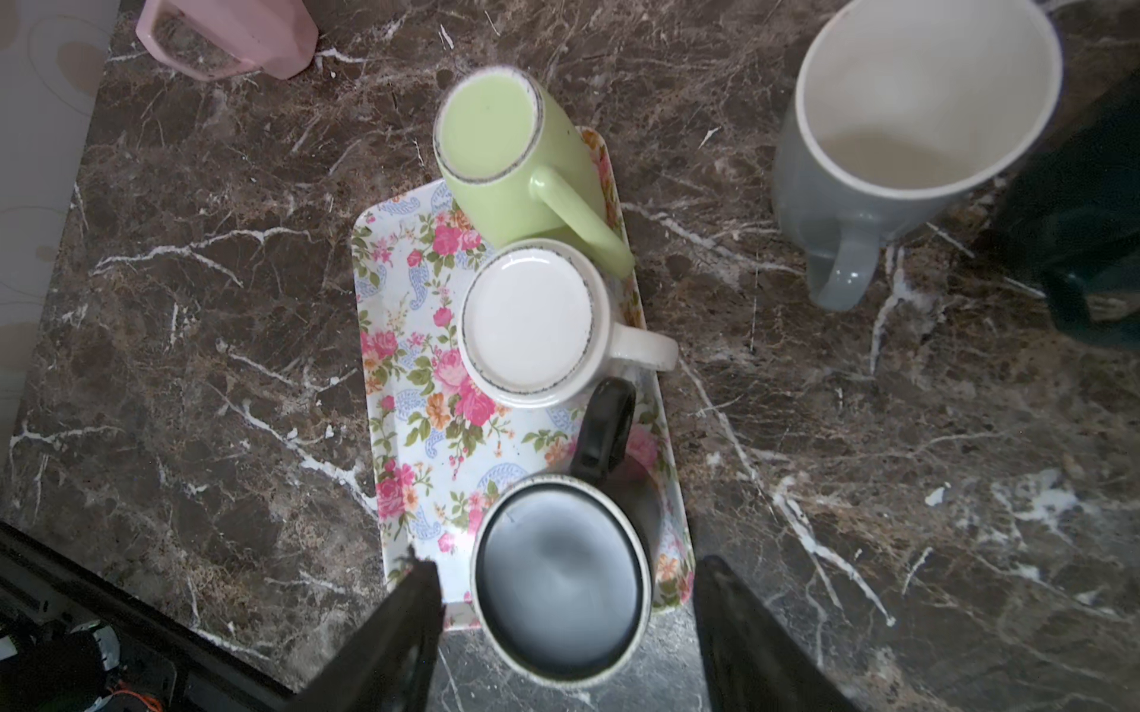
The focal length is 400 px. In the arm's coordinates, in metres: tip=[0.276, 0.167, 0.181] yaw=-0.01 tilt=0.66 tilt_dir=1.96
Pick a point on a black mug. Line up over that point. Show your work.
Black mug: pixel (561, 586)
Where the gripper would land: (617, 510)
Error right in the image: about -0.024 m
Error up in the image: about -0.031 m
Image right, in the arm's axes = (cos(yaw), sin(yaw)) = (cos(-0.01), sin(-0.01)) = (1.000, -0.010)
Image up, in the arm's axes = (-sin(yaw), cos(yaw)) = (0.010, 1.000)
Move = error right * image right + error up * image up = -0.024 * (1.000, -0.010) + (-0.031) * (0.010, 1.000) = (-0.024, -0.031) m
Goal = tip + move = (0.276, 0.167) + (-0.024, -0.031) = (0.252, 0.136) m
Distance to move = sqrt((-0.024)^2 + (-0.031)^2) = 0.039 m
Already lined up (within 0.02 m)? 0.039 >= 0.02, so no
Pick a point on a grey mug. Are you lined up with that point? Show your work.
Grey mug: pixel (913, 123)
Where the gripper would land: (617, 510)
Error right in the image: about 0.140 m
Error up in the image: about 0.165 m
Image right, in the arm's axes = (cos(yaw), sin(yaw)) = (cos(-0.01), sin(-0.01)) = (1.000, -0.010)
Image up, in the arm's axes = (-sin(yaw), cos(yaw)) = (0.010, 1.000)
Move = error right * image right + error up * image up = 0.140 * (1.000, -0.010) + 0.165 * (0.010, 1.000) = (0.142, 0.164) m
Goal = tip + move = (0.276, 0.167) + (0.142, 0.164) = (0.418, 0.331) m
Distance to move = sqrt(0.142^2 + 0.164^2) = 0.217 m
Lined up (within 0.02 m)? 0.217 >= 0.02, so no
